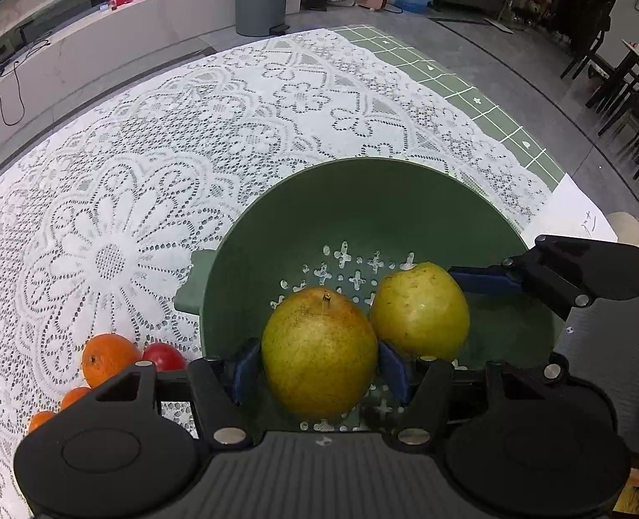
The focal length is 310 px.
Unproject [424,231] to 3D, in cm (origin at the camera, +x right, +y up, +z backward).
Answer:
(7.8, 2.2, -22.5)

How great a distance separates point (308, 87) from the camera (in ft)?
1.170

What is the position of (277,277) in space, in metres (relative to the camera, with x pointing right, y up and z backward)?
(-0.029, -0.012, -0.215)

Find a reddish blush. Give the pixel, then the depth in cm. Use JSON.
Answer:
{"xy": [319, 360], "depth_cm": 11.9}

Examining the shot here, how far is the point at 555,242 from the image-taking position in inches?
5.65

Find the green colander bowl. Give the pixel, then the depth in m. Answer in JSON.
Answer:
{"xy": [364, 200], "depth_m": 0.211}

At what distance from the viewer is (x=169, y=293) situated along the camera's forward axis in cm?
22.3

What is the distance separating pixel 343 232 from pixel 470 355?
0.437 feet

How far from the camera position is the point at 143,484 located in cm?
3.9

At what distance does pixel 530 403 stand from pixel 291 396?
3.66 inches

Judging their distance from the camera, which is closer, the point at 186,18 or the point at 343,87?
the point at 343,87

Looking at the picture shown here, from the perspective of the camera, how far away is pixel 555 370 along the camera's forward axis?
9.0cm

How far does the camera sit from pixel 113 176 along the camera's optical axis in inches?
10.60

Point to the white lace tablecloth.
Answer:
[153,158]

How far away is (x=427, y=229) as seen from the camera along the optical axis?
0.223 m

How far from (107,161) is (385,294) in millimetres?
320

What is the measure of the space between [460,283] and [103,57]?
5.429 feet

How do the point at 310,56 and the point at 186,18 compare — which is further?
the point at 186,18

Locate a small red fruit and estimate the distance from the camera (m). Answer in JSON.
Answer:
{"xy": [166, 356], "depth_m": 0.178}

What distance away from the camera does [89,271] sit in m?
0.220

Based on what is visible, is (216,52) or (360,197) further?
(216,52)
